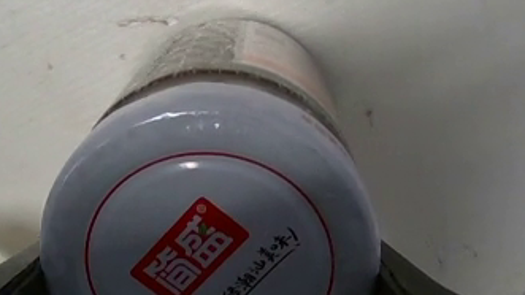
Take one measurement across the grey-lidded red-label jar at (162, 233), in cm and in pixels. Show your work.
Actual span ≈ 5.9 cm
Edges: (46, 276), (353, 163)
Apparent span = √((353 − 46)² + (276 − 163)²) = 327 px
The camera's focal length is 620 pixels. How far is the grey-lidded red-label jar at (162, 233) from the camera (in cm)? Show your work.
Depth = focal length × actual span ÷ apparent span = 620 × 5.9 ÷ 327 = 11.2 cm
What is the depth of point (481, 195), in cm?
20.4
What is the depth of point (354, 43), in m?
0.189
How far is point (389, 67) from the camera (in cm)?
19.1
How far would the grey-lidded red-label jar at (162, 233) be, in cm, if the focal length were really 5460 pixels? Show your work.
Depth = focal length × actual span ÷ apparent span = 5460 × 5.9 ÷ 327 = 98.5 cm
